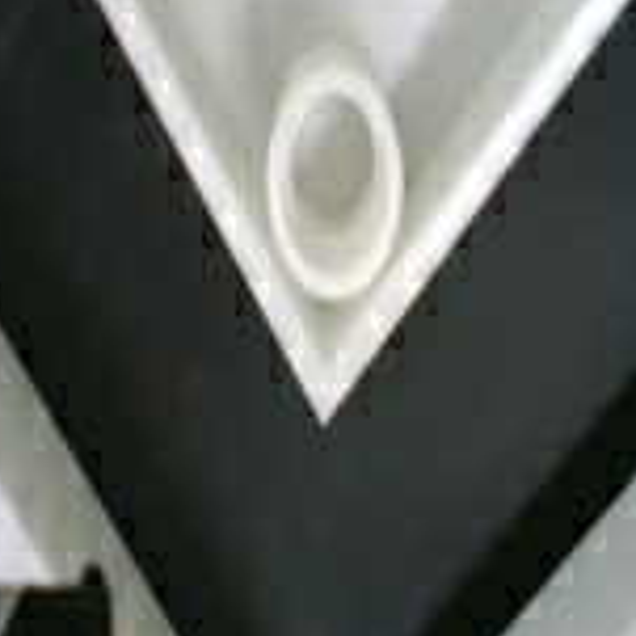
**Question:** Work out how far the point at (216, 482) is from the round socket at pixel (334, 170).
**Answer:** about 0.066 metres

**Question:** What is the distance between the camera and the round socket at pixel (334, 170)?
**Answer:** about 0.181 metres

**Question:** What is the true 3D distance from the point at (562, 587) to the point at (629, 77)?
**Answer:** about 0.086 metres

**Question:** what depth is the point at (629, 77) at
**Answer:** about 0.181 metres

